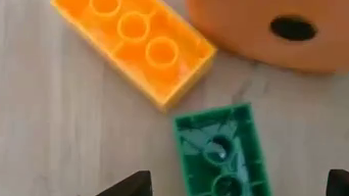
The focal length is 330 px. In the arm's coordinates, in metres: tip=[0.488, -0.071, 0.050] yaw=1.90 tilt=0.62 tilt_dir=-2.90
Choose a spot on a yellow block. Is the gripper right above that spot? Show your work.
Yellow block: at (133, 28)
Going straight down, the gripper lands at: (227, 188)
Gap right in the image ≈ -0.039 m
Gap up in the image ≈ 0.064 m
Image right, in the arm's axes = (cos(yaw), sin(yaw)) = (cos(1.90), sin(1.90)) = (-0.323, 0.946)
Image up, in the arm's axes = (-sin(yaw), cos(yaw)) = (-0.946, -0.323)
Move = gap right · image right + gap up · image up = -0.039 · (-0.323, 0.946) + 0.064 · (-0.946, -0.323) = (-0.048, -0.058) m
Target = tip + move = (0.488, -0.071) + (-0.048, -0.058) = (0.440, -0.129) m
Length of the move = √((-0.048)² + (-0.058)²) = 0.075 m
Lined up (within 0.02 m)? 0.075 ≥ 0.02, so no
